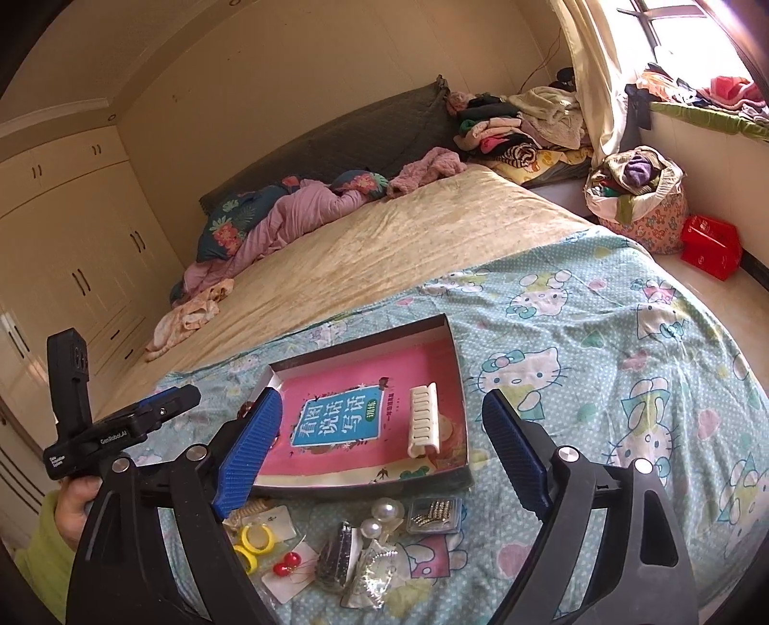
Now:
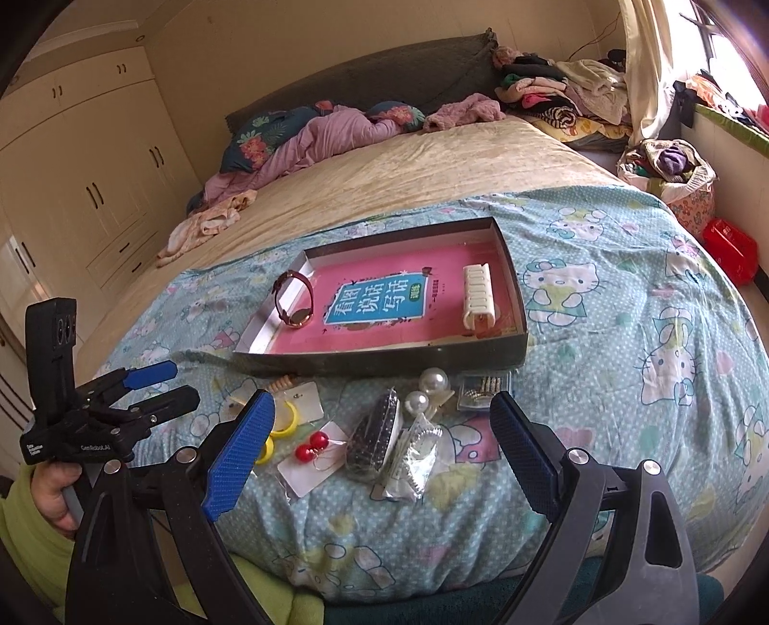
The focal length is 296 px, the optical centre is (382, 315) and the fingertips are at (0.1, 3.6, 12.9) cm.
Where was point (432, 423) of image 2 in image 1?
[386, 546]
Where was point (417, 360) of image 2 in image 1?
[371, 488]
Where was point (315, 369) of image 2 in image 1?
[285, 493]
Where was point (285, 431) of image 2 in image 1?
[264, 549]
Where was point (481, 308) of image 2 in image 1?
[424, 440]
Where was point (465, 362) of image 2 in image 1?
[416, 487]
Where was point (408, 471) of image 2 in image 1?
[366, 588]
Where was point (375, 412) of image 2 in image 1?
[334, 539]
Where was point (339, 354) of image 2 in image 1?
[304, 479]
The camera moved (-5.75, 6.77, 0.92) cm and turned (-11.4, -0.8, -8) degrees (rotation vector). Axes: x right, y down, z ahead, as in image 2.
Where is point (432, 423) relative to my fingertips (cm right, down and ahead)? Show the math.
Match in image 1: (386, 546)
Lens distortion: too large to triangulate
Depth ~ 23.3 cm
Right of the camera ~ 4.2 cm
Down from the camera ~ 9.0 cm
From the fingertips = (right, down, depth) - fingertips = (4.2, 9.0, 23.3) - (0.1, 3.6, 12.9) = (4.1, 5.4, 10.4) cm
Is that point where the fingertips would close? no
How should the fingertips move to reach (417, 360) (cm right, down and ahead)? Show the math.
Match in image 1: (371, 488)
Lens distortion: too large to triangulate
Depth ~ 24.5 cm
Right of the camera = (x - centre x) * depth / focal length = (417 - 382) * 24.5 / 296 = 2.9 cm
Down from the camera = (y - centre y) * depth / focal length = (360 - 315) * 24.5 / 296 = 3.7 cm
From the fingertips = (right, down, depth) - fingertips = (2.9, 3.7, 24.5) - (0.1, 3.6, 12.9) = (2.8, 0.1, 11.6) cm
Is that point where the fingertips would close? no
